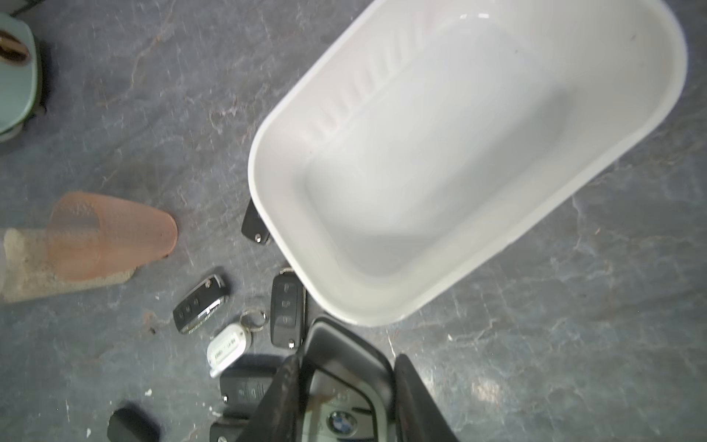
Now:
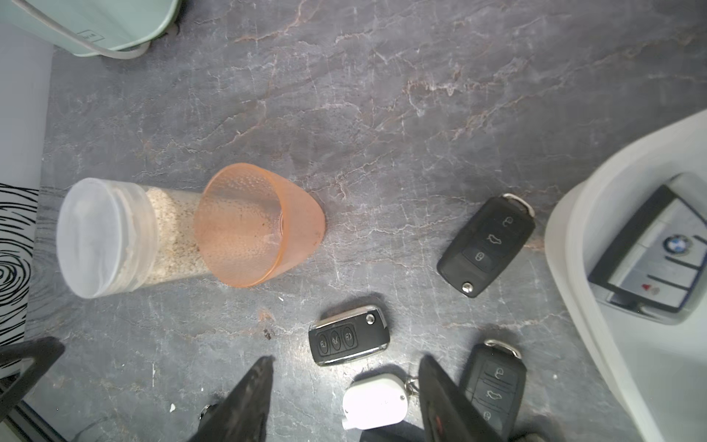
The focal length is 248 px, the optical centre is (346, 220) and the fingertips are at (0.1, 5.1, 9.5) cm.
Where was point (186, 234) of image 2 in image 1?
[37, 254]
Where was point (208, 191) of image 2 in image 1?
[53, 221]
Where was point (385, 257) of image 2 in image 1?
[219, 237]
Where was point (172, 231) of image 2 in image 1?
[22, 254]
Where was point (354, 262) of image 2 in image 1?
[201, 249]
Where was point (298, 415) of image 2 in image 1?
[185, 386]
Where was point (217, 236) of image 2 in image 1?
[67, 253]
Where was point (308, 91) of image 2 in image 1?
[148, 134]
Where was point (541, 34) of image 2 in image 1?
[273, 66]
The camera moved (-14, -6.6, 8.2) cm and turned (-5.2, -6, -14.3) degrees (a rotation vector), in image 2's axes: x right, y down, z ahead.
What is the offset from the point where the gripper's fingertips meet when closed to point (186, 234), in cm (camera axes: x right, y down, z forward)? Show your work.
Same point in image 1: (37, 254)
Lens distortion: small
With the camera's turn undone = (37, 254) rotated by (5.2, 6, 14.3) degrees = (98, 163)
Disparity in x = 98 - 186 = -88 px
Pixels from centre = 98 - 346 = -248 px
Depth = (focal length · move right - pixels from centre · move ahead) / disparity = (248 · (-14) - (-248) · 8.2) / (-88) = (-3472 - (-2033.6)) / (-88) = -1438.4 / (-88) = 16.3 cm
Right of the camera = (x - centre x) · depth / focal length = (186 - 346) · 16.3 / 248 = -10.5 cm
Down from the camera = (y - centre y) · depth / focal length = (234 - 220) · 16.3 / 248 = 0.9 cm
From the fingertips = (right, down, depth) - fingertips = (-10.5, 0.9, 16.3) - (0.1, 5.1, 9.5) = (-10.6, -4.2, 6.8) cm
Would closing now pinch that exact spot? no
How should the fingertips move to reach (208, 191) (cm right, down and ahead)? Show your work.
Same point in image 1: (53, 221)
Lens distortion: small
With the camera's turn undone = (53, 221) rotated by (5.2, 6, 14.3) degrees = (115, 137)
Disparity in x = 115 - 208 = -93 px
Pixels from centre = 115 - 346 = -231 px
Depth = (focal length · move right - pixels from centre · move ahead) / disparity = (248 · (-14) - (-231) · 8.2) / (-93) = (-3472 - (-1894.2)) / (-93) = -1577.8 / (-93) = 17.0 cm
Right of the camera ≈ -9.5 cm
Down from the camera ≈ -1.8 cm
From the fingertips = (right, down, depth) - fingertips = (-9.5, -1.8, 17.0) - (0.1, 5.1, 9.5) = (-9.6, -6.9, 7.5) cm
Would closing now pinch that exact spot? no
